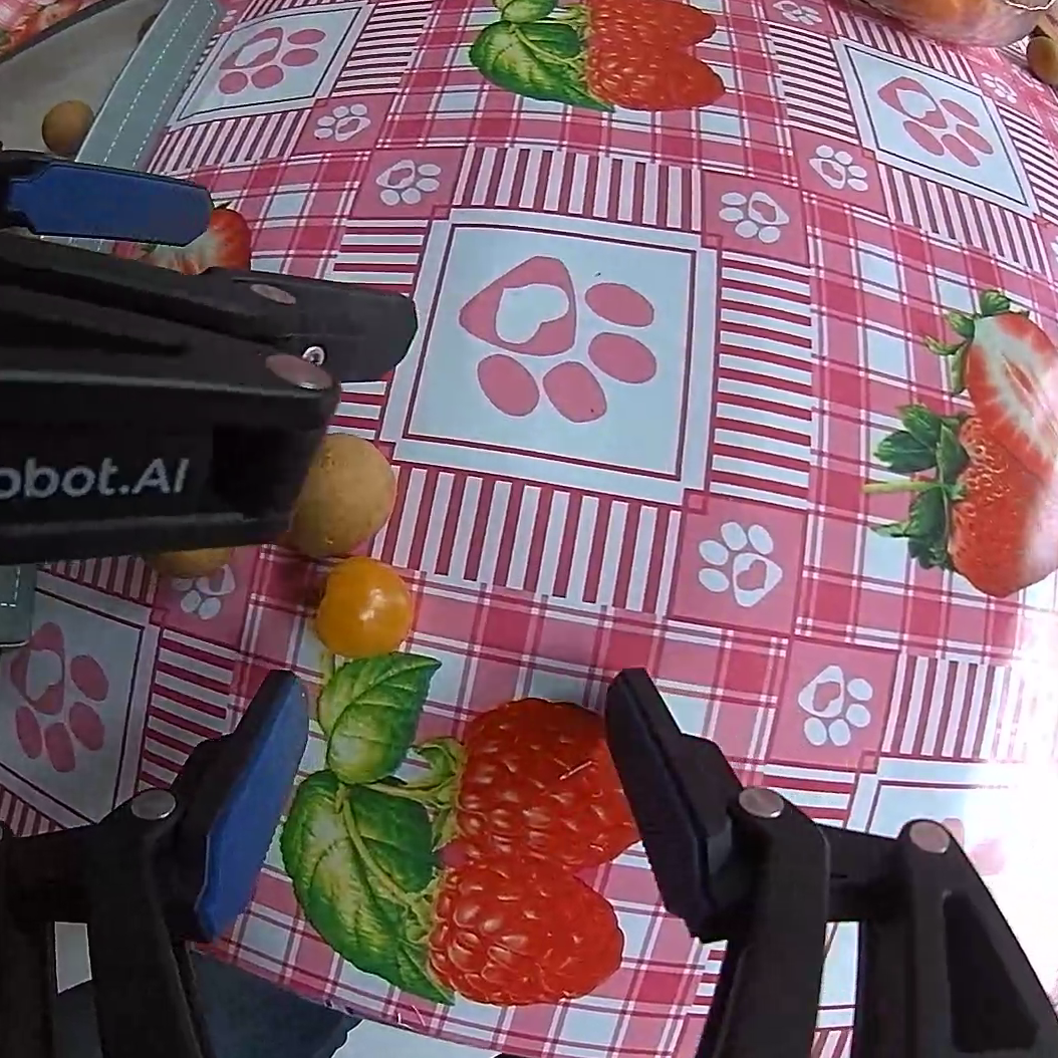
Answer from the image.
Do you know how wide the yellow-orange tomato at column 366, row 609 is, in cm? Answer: About 1.9 cm.
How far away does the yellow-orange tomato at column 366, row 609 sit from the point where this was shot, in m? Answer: About 0.121 m.
